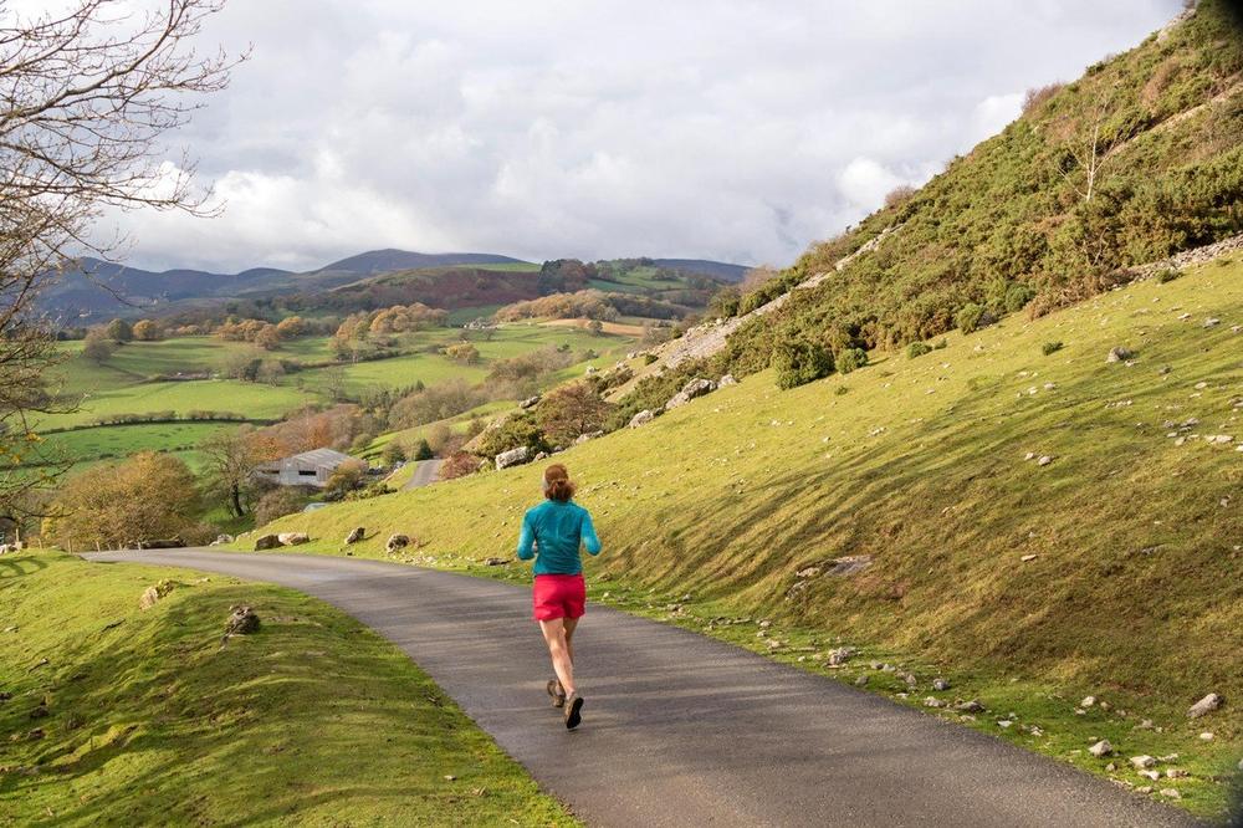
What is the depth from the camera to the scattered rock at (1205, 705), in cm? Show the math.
Edge pixels: (1187, 713), (1223, 697)
Real span parallel to the image plane ≈ 40.0 cm
Span in pixels = √((1223 − 1187)² + (713 − 697)²) = 39 px
Focal length ≈ 750 px
Distance from the camera = focal length × real span / span in pixels = 750 × 40.0 / 39 = 769.2 cm
